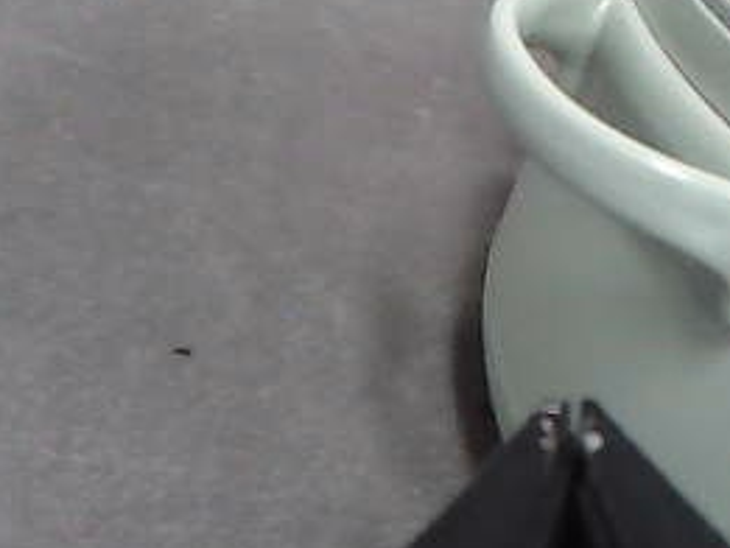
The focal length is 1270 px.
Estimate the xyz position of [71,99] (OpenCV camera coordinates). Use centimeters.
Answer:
(-8.2, -5.0, 37.5)

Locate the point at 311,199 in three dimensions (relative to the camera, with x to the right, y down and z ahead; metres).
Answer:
(-0.015, -0.021, 0.360)

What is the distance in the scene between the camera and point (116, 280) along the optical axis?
0.32 m

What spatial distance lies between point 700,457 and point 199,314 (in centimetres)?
14.2

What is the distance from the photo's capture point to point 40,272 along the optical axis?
0.32 metres

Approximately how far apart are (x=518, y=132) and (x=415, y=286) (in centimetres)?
14.6

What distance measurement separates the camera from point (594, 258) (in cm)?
22.9

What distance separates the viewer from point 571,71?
0.23 m

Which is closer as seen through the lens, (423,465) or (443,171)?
(423,465)

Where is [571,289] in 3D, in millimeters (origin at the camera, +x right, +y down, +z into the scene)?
(39, 3, 238)

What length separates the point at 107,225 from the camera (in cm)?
33.4

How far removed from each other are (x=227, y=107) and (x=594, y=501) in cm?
29.9

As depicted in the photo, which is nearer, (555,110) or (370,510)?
(555,110)

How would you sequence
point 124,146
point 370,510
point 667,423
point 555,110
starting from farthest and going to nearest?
point 124,146 → point 370,510 → point 667,423 → point 555,110

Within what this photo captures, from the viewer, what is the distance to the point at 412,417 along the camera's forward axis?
0.983ft

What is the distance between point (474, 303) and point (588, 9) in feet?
0.42

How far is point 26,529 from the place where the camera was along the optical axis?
0.26 m

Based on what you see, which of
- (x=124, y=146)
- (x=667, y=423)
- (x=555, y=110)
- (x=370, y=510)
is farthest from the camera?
(x=124, y=146)

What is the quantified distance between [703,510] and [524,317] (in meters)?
0.06

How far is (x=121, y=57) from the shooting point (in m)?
0.40

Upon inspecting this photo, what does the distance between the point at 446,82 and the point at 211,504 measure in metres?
0.20

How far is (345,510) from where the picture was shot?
27.5 centimetres

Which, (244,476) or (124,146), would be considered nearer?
(244,476)
